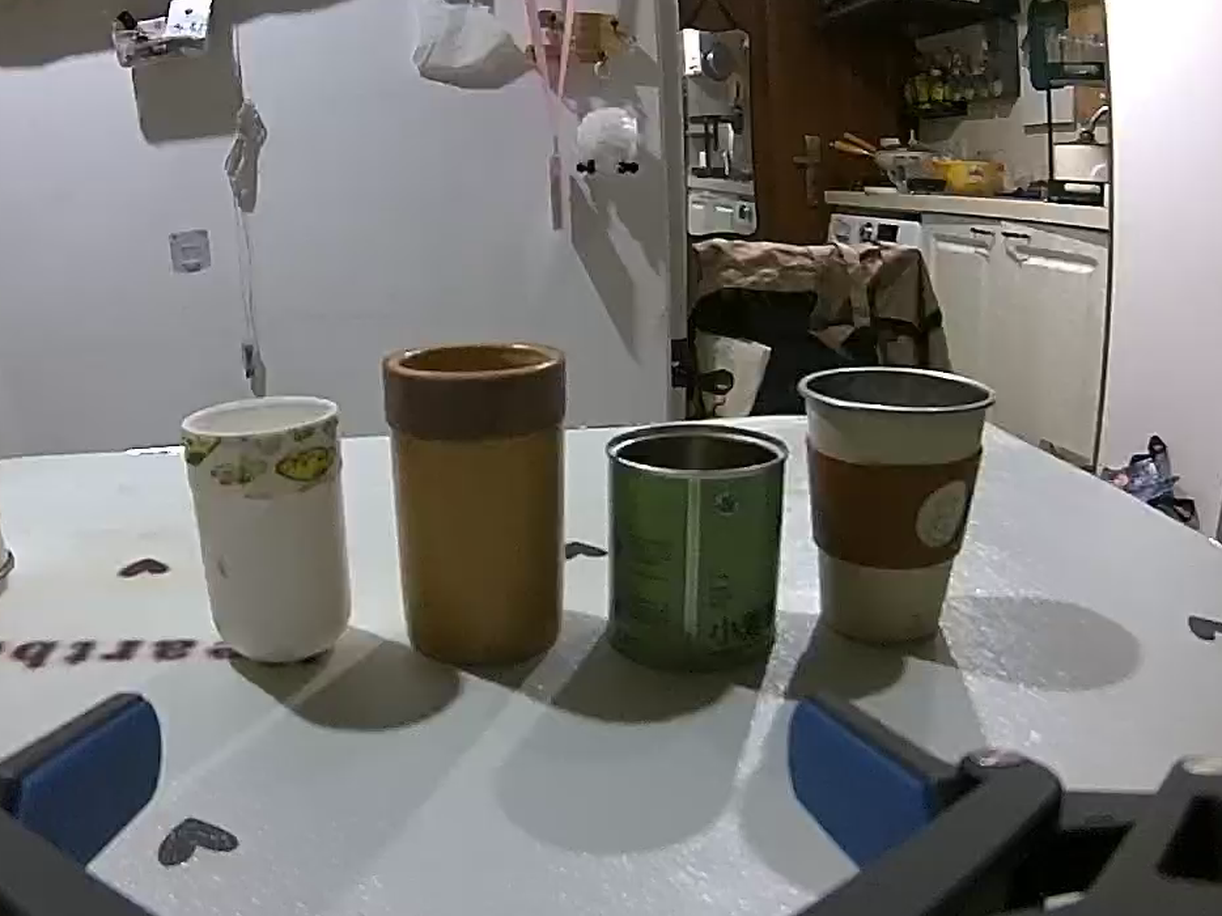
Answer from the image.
Which way does the sleeved metal cup travel if it's shoved outward, away from the photo's middle, left or right? right
Which side edge of the image, left or right, would the sleeved metal cup reach if pushed sideways along the longest route out? left
